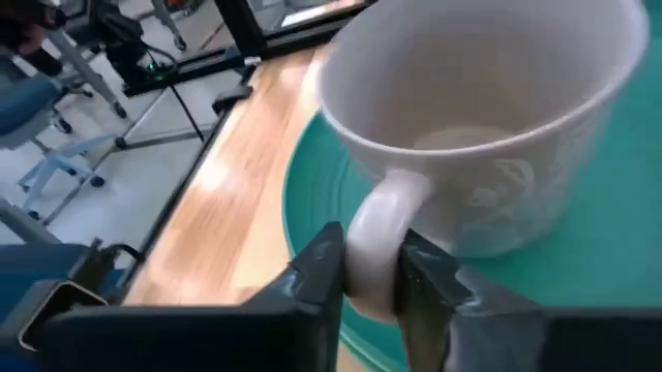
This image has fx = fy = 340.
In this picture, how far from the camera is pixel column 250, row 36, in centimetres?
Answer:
Approx. 53.7 centimetres.
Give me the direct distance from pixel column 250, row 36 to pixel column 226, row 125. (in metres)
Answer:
Approx. 0.192 metres.
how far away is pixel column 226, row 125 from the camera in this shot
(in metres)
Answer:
Approx. 0.432 metres.
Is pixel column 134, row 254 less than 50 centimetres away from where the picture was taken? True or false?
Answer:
True.
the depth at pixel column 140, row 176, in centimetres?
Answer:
Approx. 218.4 centimetres.
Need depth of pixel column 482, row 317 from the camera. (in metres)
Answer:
Approx. 0.051 metres.
